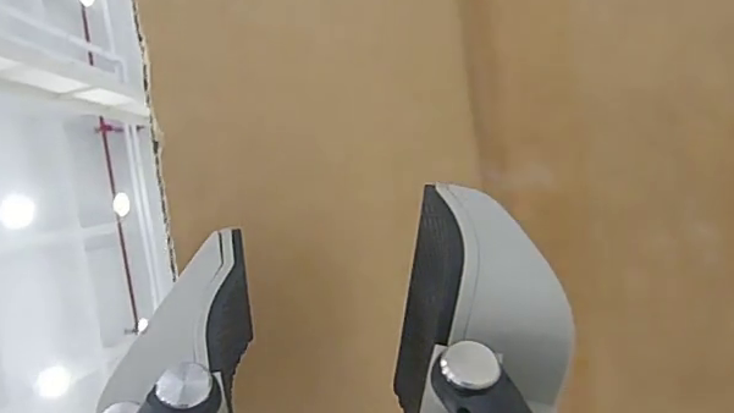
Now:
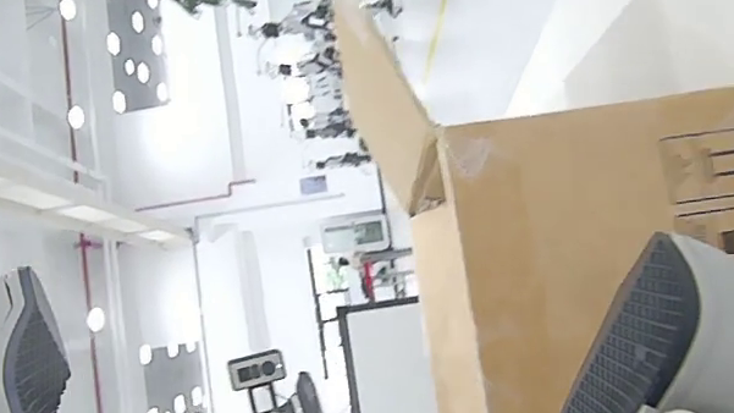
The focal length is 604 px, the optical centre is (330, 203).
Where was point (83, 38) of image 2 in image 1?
out of view
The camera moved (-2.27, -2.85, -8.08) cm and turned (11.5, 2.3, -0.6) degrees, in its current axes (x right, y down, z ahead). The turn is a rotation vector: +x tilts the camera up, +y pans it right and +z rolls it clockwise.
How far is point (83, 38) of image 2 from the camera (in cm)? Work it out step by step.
Match in image 1: out of view, so can't triangulate
Estimated depth ≈ 713.0 cm
